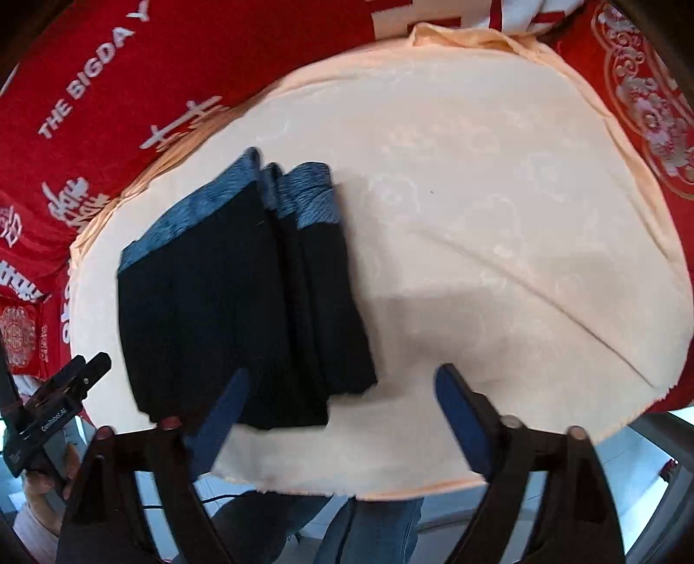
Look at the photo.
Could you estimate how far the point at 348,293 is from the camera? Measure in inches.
6.5
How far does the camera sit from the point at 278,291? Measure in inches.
6.0
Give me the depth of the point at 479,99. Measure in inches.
7.5
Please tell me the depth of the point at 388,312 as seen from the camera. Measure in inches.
7.9
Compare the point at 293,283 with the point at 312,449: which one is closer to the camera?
point at 293,283
